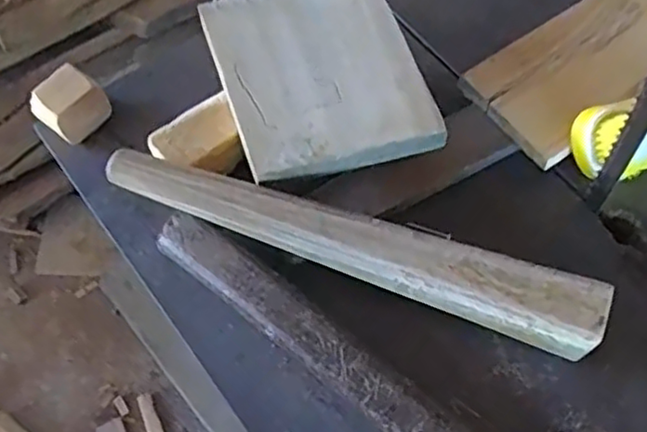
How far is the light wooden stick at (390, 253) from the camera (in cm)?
46.4
